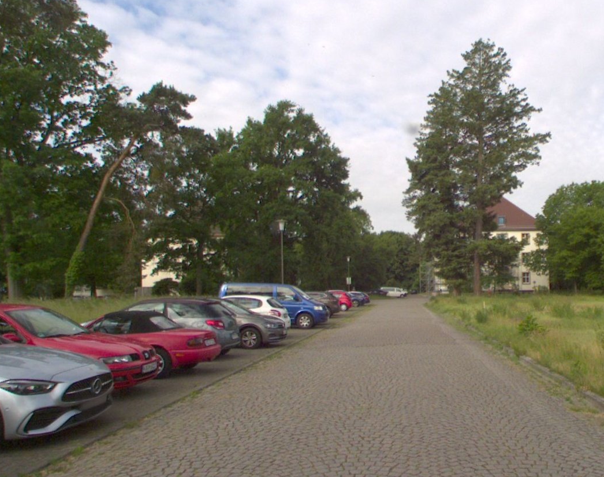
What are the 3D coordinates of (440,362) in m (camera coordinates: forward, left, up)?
(11.00, -2.88, -2.50)

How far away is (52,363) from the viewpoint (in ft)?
22.0

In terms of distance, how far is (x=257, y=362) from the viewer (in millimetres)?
13183

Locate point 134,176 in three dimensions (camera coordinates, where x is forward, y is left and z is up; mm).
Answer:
(52220, 13731, 5066)

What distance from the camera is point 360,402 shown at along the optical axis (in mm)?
7366

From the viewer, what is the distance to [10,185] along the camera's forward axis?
4660 centimetres

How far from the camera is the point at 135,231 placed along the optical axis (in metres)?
51.0

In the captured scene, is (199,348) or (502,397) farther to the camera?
(199,348)

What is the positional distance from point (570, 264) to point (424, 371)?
64.4m

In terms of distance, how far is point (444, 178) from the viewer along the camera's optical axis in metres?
60.5

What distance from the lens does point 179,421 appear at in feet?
23.7

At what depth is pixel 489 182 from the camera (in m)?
61.9

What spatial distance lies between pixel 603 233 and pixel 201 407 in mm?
64428

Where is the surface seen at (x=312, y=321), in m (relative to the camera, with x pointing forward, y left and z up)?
(24.12, -0.60, -3.52)

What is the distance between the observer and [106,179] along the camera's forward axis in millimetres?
50457

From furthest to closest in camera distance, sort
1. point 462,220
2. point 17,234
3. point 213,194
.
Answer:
point 213,194
point 462,220
point 17,234

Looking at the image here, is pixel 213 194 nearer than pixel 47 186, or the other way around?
pixel 47 186

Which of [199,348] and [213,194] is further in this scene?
[213,194]

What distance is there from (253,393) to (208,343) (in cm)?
281

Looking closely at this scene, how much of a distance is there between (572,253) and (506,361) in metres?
60.1

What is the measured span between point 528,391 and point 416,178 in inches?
2314

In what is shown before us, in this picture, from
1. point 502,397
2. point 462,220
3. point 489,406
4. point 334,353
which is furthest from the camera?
point 462,220

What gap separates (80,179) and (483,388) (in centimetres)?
4985
